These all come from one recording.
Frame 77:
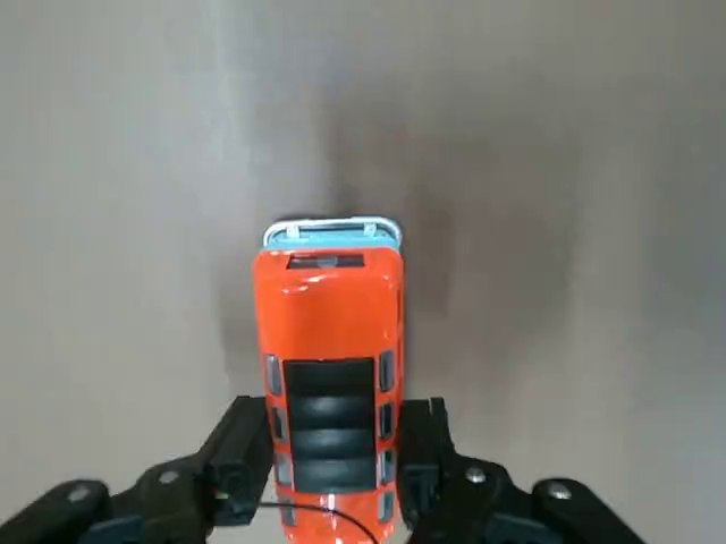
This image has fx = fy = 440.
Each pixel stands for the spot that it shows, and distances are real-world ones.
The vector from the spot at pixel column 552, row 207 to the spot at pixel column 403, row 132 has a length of 2.6 in.
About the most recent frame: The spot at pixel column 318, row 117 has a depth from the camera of 6.3 in.
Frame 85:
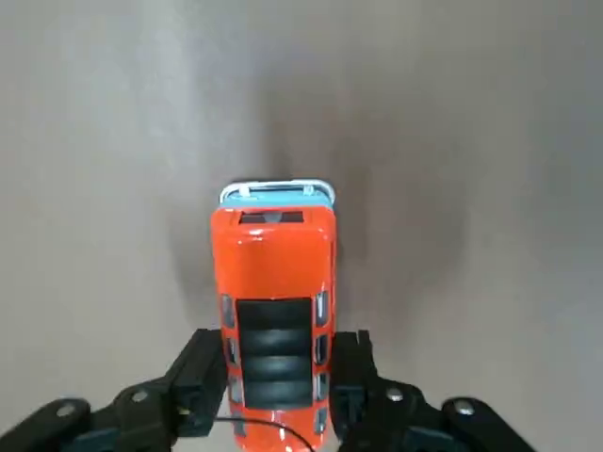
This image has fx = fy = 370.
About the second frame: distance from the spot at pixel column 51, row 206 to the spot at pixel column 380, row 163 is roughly 6.1 in
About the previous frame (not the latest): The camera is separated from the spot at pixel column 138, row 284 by 7.0 in.
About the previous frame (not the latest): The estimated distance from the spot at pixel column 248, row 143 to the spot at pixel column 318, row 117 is 1.1 in.
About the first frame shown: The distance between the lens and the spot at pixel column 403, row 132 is 6.4 in.
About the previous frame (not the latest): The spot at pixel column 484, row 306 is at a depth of 7.3 in.
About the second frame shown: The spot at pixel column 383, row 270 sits 7.5 in from the camera.
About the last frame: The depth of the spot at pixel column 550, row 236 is 7.5 in.
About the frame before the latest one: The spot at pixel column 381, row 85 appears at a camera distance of 6.2 in.
